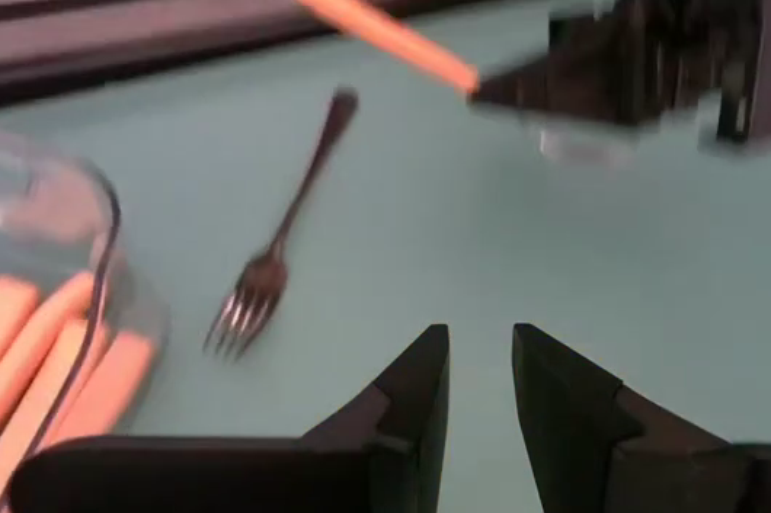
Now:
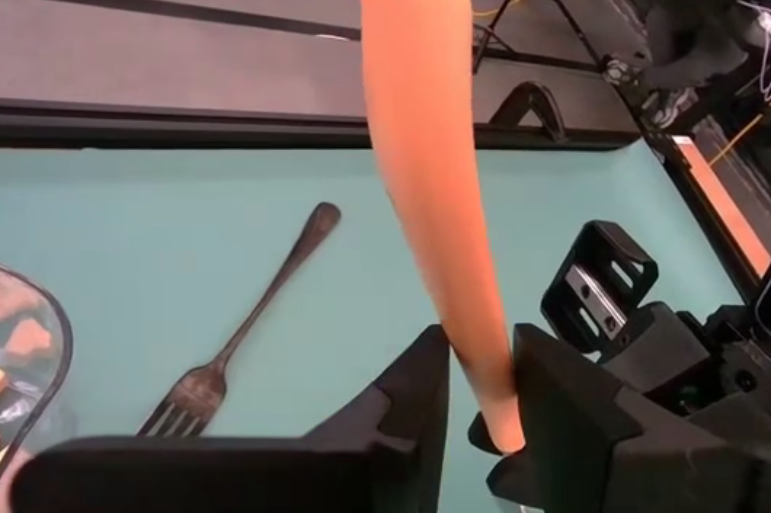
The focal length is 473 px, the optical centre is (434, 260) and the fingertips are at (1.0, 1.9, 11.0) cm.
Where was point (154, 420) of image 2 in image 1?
[230, 309]
